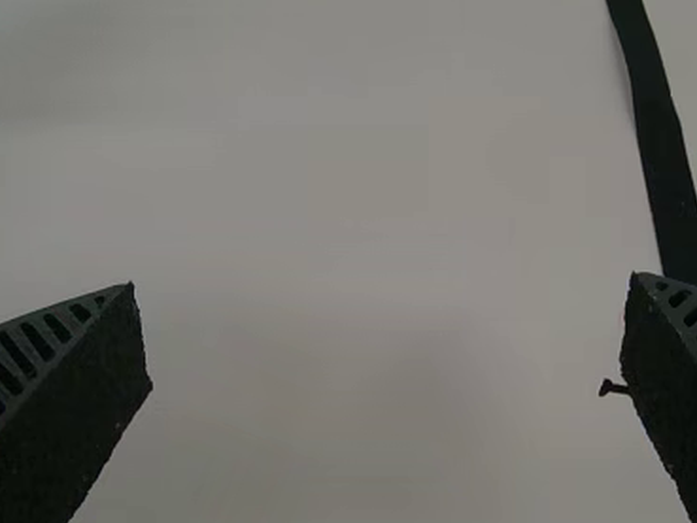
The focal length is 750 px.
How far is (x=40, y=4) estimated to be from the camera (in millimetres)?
517

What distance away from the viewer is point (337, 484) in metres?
0.281

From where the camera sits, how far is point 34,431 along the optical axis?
0.094m

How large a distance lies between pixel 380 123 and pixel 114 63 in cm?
17.3

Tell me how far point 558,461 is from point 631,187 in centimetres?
16.0

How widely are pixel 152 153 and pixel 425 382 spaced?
0.670 ft

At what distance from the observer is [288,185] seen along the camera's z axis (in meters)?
0.389

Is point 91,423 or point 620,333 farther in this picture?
point 620,333

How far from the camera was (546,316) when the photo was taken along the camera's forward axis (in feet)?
1.058

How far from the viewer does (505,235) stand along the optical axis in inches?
13.98

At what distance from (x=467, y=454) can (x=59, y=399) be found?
0.210 m

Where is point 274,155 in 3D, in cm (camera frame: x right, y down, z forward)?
(-3.8, -5.6, 40.5)

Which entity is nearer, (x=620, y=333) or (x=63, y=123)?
(x=620, y=333)

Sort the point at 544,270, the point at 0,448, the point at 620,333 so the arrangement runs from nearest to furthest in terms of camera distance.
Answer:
the point at 0,448 < the point at 620,333 < the point at 544,270

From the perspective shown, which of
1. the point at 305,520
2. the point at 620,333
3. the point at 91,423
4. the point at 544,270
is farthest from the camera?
the point at 544,270

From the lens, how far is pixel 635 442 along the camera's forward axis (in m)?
0.280

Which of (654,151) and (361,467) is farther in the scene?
(654,151)

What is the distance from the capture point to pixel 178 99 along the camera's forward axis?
17.43 inches

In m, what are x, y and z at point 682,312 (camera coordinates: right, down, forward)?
(0.047, 0.007, 0.100)

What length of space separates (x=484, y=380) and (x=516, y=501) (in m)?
0.054

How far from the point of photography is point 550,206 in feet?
1.196

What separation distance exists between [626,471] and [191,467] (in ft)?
0.554

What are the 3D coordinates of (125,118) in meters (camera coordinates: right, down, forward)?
(-0.123, -0.080, 0.435)
